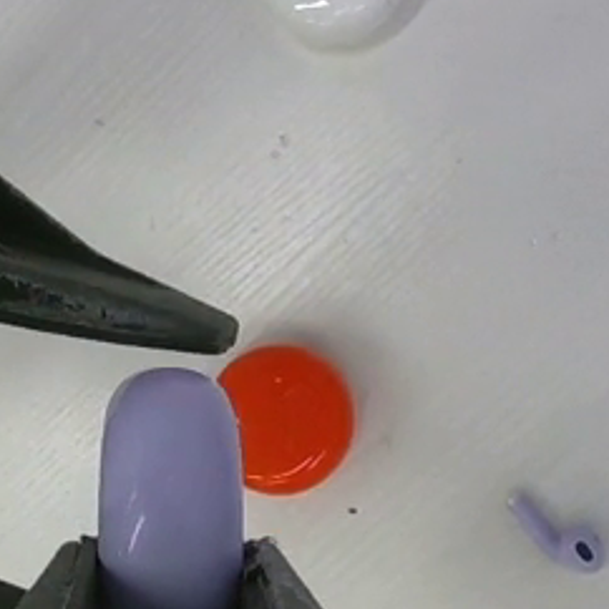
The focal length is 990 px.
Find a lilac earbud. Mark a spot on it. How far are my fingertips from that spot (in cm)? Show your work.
Where the fingertips would meet: pixel (173, 562), depth ≈ 14.9 cm
Lilac earbud: pixel (569, 547), depth ≈ 29.2 cm
Ahead = object depth - fingertip depth = 29.2 - 14.9 = 14.3 cm
Right of the fingertips ≈ 11.6 cm
Down from the fingertips ≈ 1.2 cm
Total distance = √(ahead² + right² + down²) = √(14.3² + 11.6² + 1.2²) = 18.5 cm
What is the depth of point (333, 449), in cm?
31.0
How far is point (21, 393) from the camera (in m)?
0.36
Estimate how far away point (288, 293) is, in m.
0.33
